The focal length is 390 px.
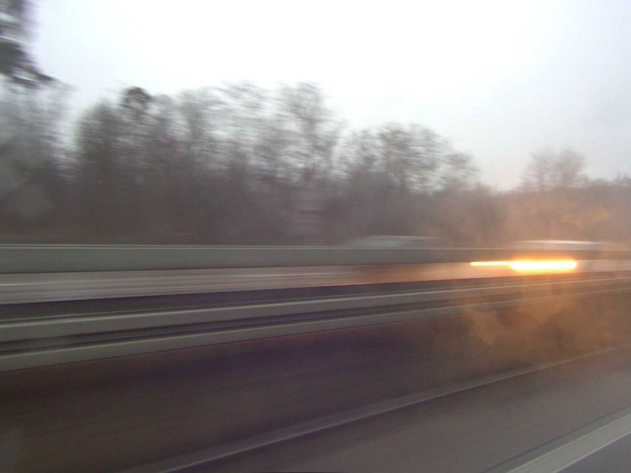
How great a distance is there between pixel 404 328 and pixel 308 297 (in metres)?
1.79

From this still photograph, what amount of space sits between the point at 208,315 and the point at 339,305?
4.52 feet

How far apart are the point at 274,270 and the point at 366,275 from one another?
1436mm

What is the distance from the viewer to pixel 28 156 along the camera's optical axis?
33.6 meters

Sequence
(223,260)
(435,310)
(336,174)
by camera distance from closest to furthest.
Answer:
(223,260), (435,310), (336,174)

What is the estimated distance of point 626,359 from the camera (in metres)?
5.37

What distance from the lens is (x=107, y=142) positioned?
2.84 meters

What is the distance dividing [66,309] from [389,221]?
38820mm

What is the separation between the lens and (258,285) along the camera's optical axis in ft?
13.9

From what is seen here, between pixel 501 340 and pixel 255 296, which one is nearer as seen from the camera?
pixel 255 296

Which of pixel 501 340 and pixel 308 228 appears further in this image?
pixel 308 228

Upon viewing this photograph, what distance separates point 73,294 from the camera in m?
3.09

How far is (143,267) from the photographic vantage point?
3106 millimetres

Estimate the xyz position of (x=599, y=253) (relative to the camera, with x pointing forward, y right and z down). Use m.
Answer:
(7.72, 5.50, 0.32)

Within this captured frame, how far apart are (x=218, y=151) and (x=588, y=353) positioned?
28338 millimetres

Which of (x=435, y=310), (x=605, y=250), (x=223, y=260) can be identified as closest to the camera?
(x=223, y=260)

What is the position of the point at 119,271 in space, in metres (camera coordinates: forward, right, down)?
(2.95, -1.51, 0.26)

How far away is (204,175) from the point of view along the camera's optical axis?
3003cm

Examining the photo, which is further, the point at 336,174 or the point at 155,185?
the point at 336,174

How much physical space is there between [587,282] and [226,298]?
667 centimetres

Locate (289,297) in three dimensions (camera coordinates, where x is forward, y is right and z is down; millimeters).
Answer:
(4158, -282, 627)

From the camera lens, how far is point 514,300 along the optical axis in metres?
5.70

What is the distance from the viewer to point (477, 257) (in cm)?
562
